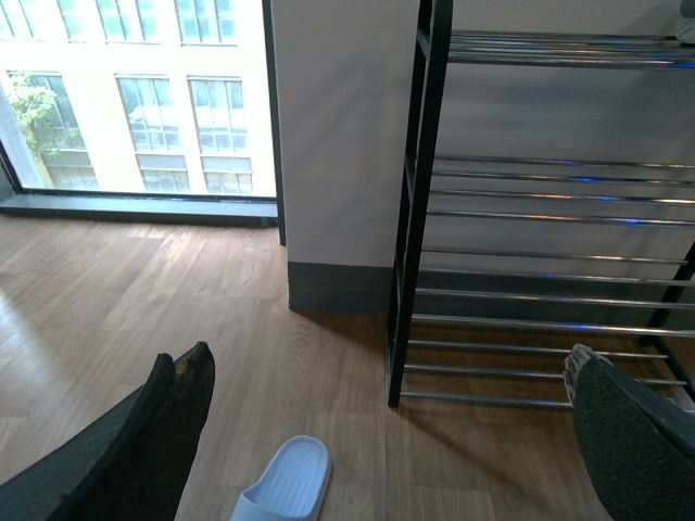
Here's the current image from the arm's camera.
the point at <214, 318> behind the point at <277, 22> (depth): 310 mm
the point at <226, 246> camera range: 1144 mm
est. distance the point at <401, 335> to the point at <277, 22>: 471 mm
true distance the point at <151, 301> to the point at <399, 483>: 640 mm
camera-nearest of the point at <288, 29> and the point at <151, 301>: The point at <288, 29>
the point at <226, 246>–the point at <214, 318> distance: 306 mm
